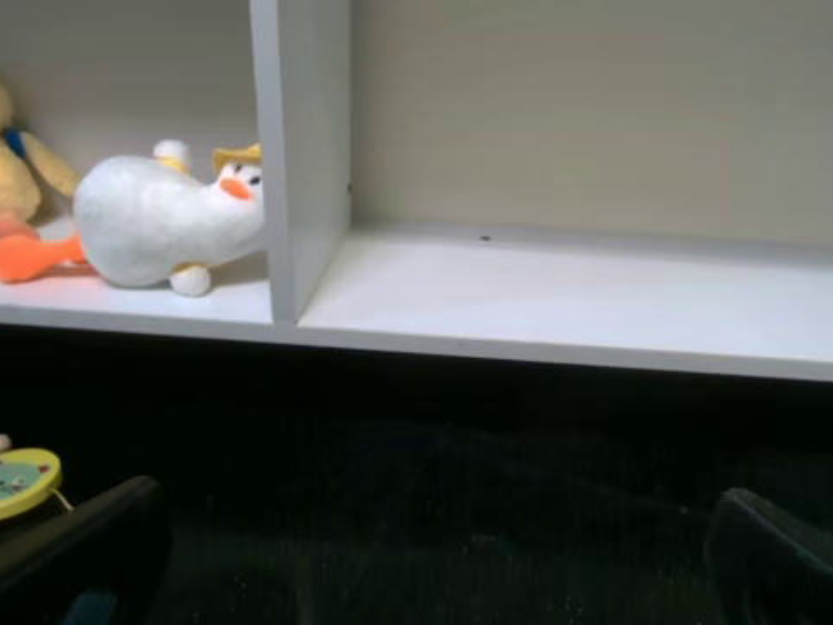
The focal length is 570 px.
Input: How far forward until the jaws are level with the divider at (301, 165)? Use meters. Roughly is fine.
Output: The divider at (301, 165) is 0.23 meters ahead.
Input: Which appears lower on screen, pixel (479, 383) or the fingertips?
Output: In the picture, the fingertips appear lower than pixel (479, 383).
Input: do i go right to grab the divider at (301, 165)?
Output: no
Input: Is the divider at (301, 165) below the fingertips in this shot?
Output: No.
